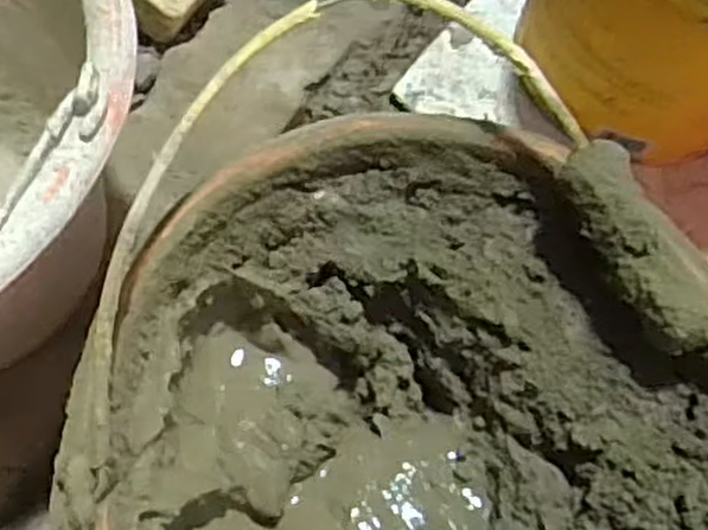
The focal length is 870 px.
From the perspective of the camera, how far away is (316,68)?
1.844 feet

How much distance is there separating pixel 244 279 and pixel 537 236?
12.9 centimetres

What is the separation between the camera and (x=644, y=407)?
1.173 feet

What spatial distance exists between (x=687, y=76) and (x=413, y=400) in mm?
218

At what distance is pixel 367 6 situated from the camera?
0.576 meters

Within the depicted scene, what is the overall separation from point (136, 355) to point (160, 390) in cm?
1.9

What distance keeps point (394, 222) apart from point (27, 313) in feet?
0.697

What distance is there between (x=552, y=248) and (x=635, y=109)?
167mm

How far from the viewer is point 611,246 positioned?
33.9 centimetres

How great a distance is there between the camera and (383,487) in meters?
0.401

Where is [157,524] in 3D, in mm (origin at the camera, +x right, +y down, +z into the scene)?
(-78, 101, 339)

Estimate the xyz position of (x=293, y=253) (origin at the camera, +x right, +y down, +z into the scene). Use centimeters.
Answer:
(-2.8, -0.6, 39.2)

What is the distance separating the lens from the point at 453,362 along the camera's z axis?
40.9cm

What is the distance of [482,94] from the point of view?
578 millimetres

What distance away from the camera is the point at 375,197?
38.9 cm

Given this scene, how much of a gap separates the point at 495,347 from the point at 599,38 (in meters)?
0.199

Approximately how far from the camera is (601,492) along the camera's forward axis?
34.9 cm

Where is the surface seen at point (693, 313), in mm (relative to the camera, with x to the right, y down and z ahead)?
(122, 17, 325)
